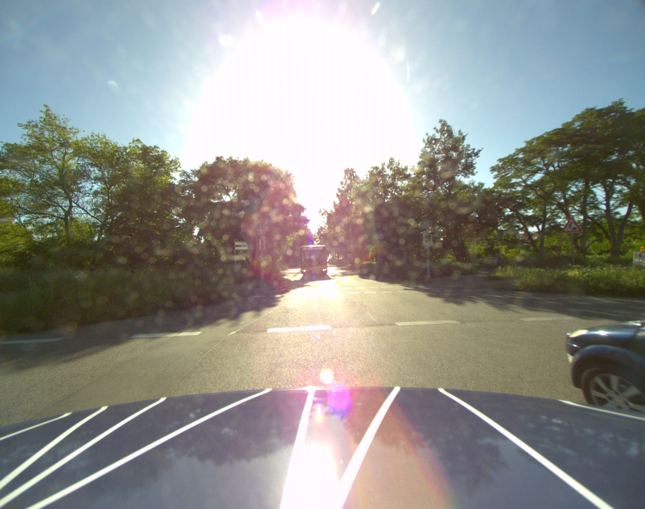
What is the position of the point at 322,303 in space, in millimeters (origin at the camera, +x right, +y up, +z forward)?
(0, -1793, 9064)

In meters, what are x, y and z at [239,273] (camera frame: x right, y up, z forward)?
(-6.07, -1.44, 17.97)

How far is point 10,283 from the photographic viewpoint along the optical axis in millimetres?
12344

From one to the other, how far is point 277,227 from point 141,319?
17.3 m

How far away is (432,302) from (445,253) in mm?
36231

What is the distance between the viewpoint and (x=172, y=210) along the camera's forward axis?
18892mm

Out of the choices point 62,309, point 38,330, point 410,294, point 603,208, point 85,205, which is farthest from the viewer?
point 603,208

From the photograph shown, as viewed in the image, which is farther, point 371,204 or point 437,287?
point 371,204

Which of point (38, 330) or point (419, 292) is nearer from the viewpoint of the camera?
point (38, 330)

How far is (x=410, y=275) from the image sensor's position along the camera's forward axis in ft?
53.8

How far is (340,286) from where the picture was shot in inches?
561

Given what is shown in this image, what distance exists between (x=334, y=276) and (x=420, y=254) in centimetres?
2865

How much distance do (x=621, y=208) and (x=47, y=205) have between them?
48141 mm

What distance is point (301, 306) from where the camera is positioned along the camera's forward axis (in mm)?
8767

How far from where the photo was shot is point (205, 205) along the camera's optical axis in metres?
23.4

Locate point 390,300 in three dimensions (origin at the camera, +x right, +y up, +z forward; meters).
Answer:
(2.48, -1.72, 9.21)

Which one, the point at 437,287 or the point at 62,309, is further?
the point at 437,287

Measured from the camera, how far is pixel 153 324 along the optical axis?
22.6ft

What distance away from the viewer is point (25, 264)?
1830 centimetres

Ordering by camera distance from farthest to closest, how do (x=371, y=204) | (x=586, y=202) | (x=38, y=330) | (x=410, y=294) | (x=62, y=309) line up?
(x=586, y=202)
(x=371, y=204)
(x=410, y=294)
(x=62, y=309)
(x=38, y=330)

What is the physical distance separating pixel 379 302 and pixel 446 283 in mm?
7401

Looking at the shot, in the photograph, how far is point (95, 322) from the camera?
6720 mm

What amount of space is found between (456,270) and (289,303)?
504 inches
